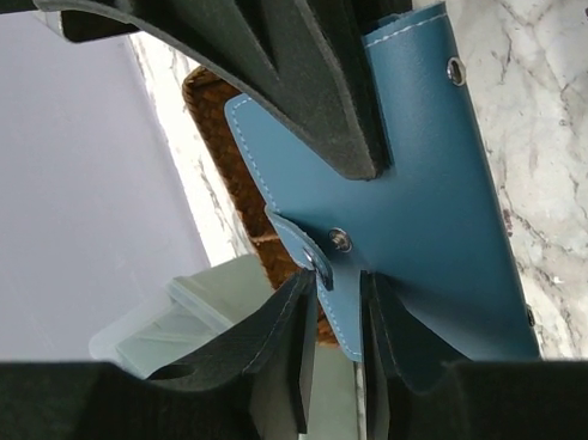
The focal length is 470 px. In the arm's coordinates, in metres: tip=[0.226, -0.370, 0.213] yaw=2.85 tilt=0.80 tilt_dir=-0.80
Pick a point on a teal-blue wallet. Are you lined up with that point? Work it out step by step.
Teal-blue wallet: pixel (422, 225)
Where the gripper would land if it went straight down: (346, 279)
Gap right in the image: about 0.026 m
Gap up in the image: about 0.030 m
Image right, in the arm's axes = (cos(yaw), sin(yaw)) = (cos(2.85), sin(2.85)) = (-0.958, 0.287)
Image up, in the arm's axes = (-sin(yaw), cos(yaw)) = (-0.287, -0.958)
Move = gap right * image right + gap up * image up = 0.026 * (-0.958, 0.287) + 0.030 * (-0.287, -0.958) = (-0.034, -0.021) m
Target = tip + move = (0.226, -0.370) + (-0.034, -0.021) = (0.192, -0.391) m
Length of the move = sqrt((-0.034)^2 + (-0.021)^2) = 0.040 m
Lined up (within 0.02 m)? 0.040 >= 0.02, so no
